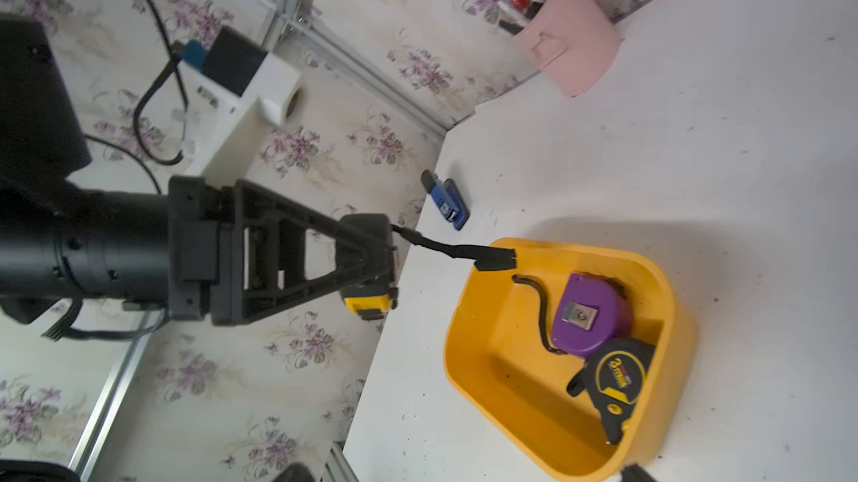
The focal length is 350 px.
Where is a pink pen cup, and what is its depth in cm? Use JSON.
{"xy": [569, 41], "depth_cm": 41.5}
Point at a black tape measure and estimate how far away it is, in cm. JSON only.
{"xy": [610, 376], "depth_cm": 26.8}
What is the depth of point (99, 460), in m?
0.56
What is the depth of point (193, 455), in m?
0.62
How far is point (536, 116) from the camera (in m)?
0.54
